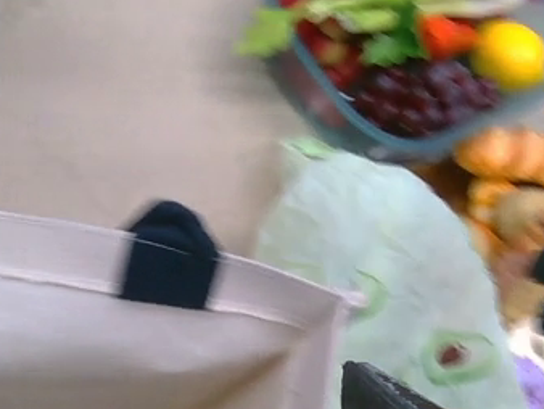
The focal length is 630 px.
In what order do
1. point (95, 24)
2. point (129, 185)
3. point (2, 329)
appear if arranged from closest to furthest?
point (2, 329) < point (129, 185) < point (95, 24)

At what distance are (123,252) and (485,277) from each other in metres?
0.327

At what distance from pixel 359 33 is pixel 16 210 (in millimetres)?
348

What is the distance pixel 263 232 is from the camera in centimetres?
43.3

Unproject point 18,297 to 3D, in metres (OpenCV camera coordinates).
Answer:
(-0.097, 0.035, 0.229)

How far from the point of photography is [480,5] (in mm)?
680

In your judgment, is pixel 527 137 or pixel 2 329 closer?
pixel 2 329

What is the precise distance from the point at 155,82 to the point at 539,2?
443 millimetres

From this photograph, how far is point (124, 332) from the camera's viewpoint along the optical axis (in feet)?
0.810

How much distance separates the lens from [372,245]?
0.463 meters

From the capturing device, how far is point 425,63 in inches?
24.40

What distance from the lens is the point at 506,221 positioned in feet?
1.973

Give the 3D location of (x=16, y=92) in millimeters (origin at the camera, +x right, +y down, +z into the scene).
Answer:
(-213, -94, 514)

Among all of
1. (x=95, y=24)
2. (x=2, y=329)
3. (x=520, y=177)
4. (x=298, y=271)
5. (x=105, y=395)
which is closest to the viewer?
(x=2, y=329)

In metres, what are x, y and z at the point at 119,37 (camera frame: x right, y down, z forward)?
(-0.141, -0.153, 0.583)

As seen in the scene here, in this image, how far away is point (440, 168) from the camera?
663 mm

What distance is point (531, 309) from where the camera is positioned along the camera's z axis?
0.572 m

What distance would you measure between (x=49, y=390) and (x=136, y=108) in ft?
1.086

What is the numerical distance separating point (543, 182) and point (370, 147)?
21.0 cm

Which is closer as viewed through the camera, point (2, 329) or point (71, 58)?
point (2, 329)

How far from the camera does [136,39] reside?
1.935 ft

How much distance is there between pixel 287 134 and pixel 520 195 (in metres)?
0.221

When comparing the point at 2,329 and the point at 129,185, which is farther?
the point at 129,185
